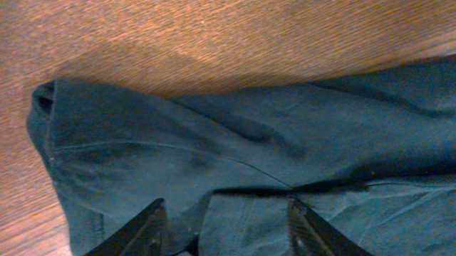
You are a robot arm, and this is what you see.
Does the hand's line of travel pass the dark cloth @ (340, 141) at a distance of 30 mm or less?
Nope
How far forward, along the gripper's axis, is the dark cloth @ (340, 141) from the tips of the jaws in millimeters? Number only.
51
